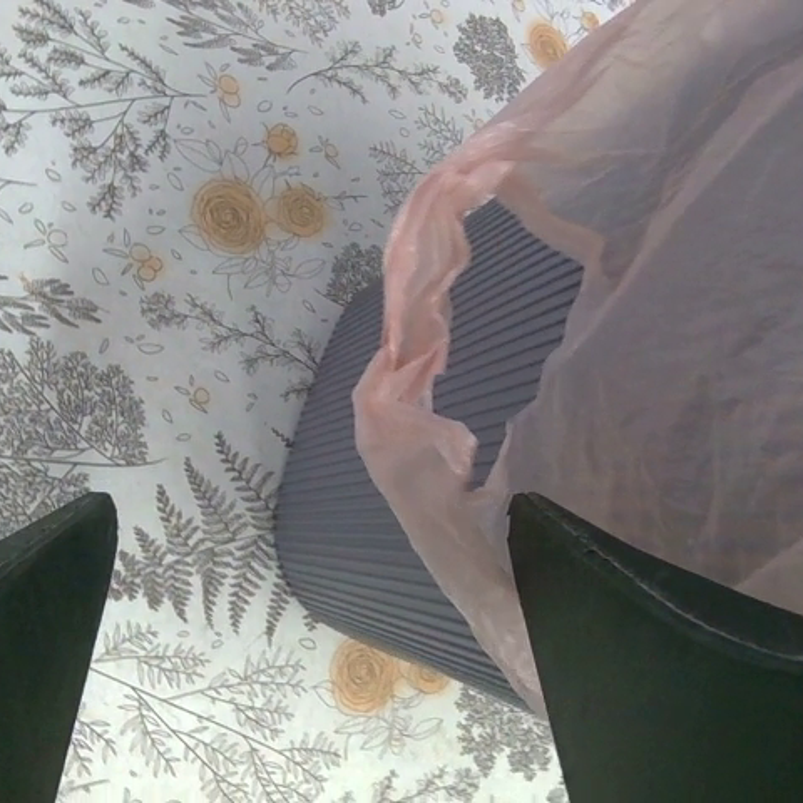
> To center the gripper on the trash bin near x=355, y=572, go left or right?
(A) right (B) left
A
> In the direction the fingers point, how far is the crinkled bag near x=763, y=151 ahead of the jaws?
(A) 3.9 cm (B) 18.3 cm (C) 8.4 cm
A
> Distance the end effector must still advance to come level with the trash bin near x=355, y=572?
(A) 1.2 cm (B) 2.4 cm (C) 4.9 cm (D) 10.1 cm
C
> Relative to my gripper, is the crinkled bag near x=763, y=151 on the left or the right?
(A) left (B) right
B
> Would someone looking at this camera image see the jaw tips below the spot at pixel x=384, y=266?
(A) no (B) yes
B
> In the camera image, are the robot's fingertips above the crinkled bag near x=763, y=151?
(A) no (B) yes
A
